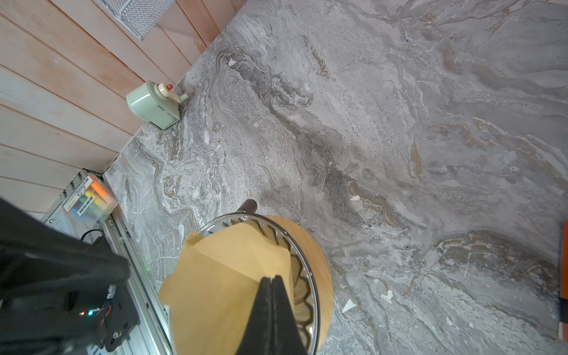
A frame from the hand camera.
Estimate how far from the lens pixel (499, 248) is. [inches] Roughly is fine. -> The depth is 9 in.
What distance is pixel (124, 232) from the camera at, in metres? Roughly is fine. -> 0.42 m or so.
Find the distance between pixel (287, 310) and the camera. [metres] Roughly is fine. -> 0.07 m or so.
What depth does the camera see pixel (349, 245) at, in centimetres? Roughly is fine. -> Maybe 27 cm.
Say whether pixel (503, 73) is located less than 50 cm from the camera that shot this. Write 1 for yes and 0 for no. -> 1
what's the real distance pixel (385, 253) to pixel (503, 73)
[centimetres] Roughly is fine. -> 28 cm or so.
